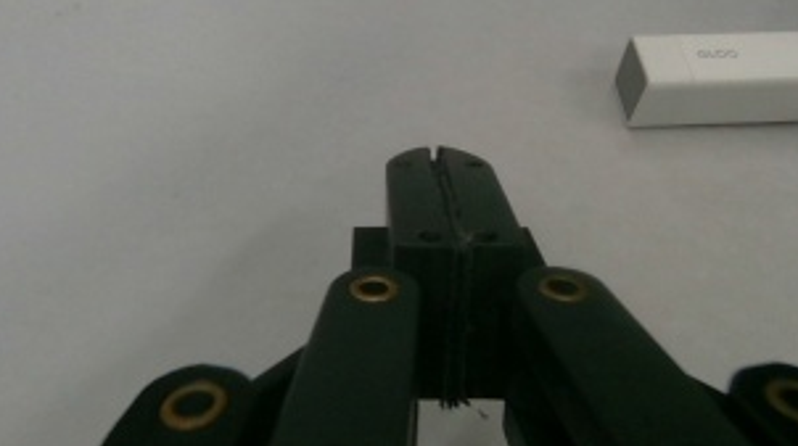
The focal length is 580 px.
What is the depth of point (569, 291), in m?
0.071
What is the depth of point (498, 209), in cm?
8.5
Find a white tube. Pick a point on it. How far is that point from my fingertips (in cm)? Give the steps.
Where the fingertips would meet: pixel (424, 201), depth: about 11.4 cm
White tube: pixel (772, 77), depth: about 14.9 cm
Ahead = object depth - fingertip depth = 14.9 - 11.4 = 3.5 cm
Right of the fingertips: about 9.4 cm
Down from the fingertips: about -3.0 cm
Straight-line distance = sqrt(ahead^2 + right^2 + down^2) = sqrt(3.5^2 + 9.4^2 + (-3.0)^2) = 10.5 cm
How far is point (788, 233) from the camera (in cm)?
14.4
